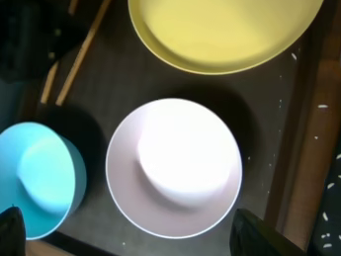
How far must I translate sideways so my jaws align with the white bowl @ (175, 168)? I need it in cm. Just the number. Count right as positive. 4.9
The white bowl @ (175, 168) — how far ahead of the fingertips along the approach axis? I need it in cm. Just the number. 19.4
